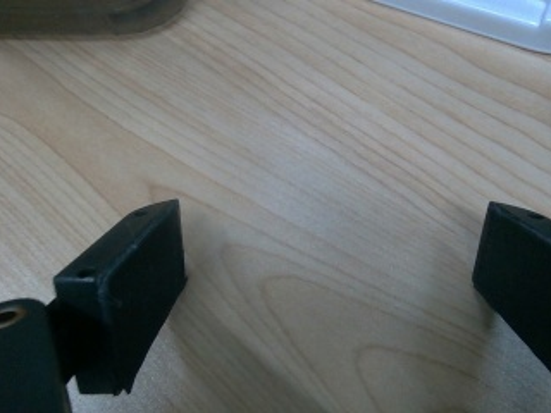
Distance of the spot at pixel (x=241, y=179) from the lens in mm? Roughly is fine. -> 117
Distance of the spot at pixel (x=207, y=221) from the lens in mm? Roughly is fine. -> 111
Distance of the spot at pixel (x=14, y=272) from the lens in mm? Roughly is fine. -> 106
Distance of the spot at pixel (x=469, y=133) from the lens in mm? Roughly is fine. -> 121
Distance of the spot at pixel (x=341, y=157) from the lens in mm? Roughly is fine. -> 119
Distance of the spot at pixel (x=160, y=150) from the lens in mm? Roughly is fine. -> 123
Give the 3D distance separating the spot at pixel (x=160, y=150) and the spot at pixel (x=426, y=195). Use mm. Roughly is fine. -> 85
How far off is the spot at pixel (x=341, y=157) from the spot at pixel (x=207, y=221) in mm? Roughly is fine. -> 46
